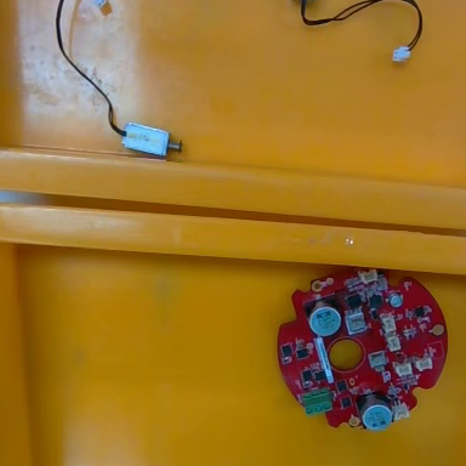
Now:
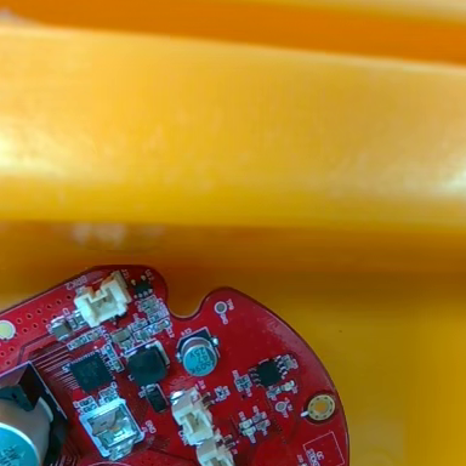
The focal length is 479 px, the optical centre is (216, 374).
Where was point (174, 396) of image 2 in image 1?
[381, 315]
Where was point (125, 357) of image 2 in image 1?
[367, 297]
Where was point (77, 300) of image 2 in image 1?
[359, 273]
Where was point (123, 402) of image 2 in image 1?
[362, 314]
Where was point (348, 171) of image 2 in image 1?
out of view
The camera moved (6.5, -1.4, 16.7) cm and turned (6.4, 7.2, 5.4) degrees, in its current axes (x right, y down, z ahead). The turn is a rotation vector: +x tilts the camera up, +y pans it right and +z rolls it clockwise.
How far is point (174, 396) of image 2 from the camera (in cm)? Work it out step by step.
In image 1: (381, 315)
Lens distortion: small
With the camera's turn undone = (381, 315) rotated by (-6.4, -7.2, -5.4) degrees = (312, 358)
Shift in x = 312 - 174 = 138 px
Pixels from centre = 312 - 216 = 96 px
Depth = (focal length * move right - pixels from centre * move ahead) / shift = (479 * 6.5 - 96 * 16.7) / 138 = (3113.5 - 1603.2) / 138 = 1510.3 / 138 = 10.9 cm
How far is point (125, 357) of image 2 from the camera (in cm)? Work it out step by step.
In image 1: (367, 297)
Lens distortion: small
With the camera's turn undone = (367, 297) rotated by (-6.4, -7.2, -5.4) degrees = (297, 342)
Shift in x = 297 - 125 = 172 px
Pixels from centre = 297 - 216 = 81 px
Depth = (focal length * move right - pixels from centre * move ahead) / shift = (479 * 6.5 - 81 * 16.7) / 172 = (3113.5 - 1352.7) / 172 = 1760.8 / 172 = 10.2 cm
